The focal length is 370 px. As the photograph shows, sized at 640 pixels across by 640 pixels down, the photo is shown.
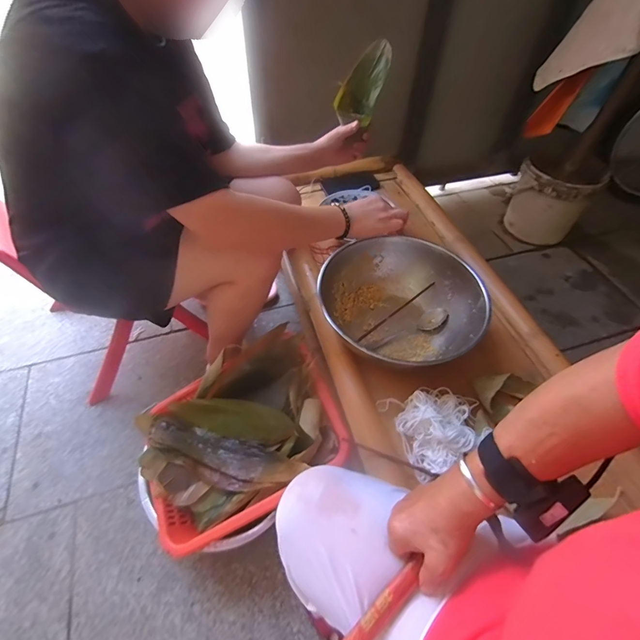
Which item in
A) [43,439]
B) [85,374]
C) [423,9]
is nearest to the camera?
[43,439]

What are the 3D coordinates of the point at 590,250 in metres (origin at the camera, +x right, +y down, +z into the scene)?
(1.035, -0.266, 1.425)

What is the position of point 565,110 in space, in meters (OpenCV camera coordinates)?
(0.735, -0.628, 1.116)

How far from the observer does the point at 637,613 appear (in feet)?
0.61

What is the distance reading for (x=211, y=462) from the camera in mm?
750

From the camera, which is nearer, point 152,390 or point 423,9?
point 152,390

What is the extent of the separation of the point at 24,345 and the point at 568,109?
1757mm

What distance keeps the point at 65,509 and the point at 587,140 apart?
68.24 inches

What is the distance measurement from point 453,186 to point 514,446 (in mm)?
1487

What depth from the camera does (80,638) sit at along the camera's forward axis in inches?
27.05

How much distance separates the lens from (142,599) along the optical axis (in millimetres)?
722

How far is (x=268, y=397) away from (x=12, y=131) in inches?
23.94

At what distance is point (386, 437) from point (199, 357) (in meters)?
0.64

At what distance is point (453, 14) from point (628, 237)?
42.01 inches

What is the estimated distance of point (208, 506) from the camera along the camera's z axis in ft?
2.43

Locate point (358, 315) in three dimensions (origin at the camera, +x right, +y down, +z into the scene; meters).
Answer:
(0.082, -0.009, 0.783)

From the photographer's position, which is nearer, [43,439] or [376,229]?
[376,229]

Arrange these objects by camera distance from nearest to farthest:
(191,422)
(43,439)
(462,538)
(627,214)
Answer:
(462,538)
(191,422)
(43,439)
(627,214)

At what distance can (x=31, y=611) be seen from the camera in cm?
71.2

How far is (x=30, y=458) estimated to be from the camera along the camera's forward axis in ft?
2.90

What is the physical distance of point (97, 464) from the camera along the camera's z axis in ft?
2.86

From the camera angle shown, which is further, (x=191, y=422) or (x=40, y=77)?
(x=191, y=422)

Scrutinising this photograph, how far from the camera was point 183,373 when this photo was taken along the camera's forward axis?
1.02 metres
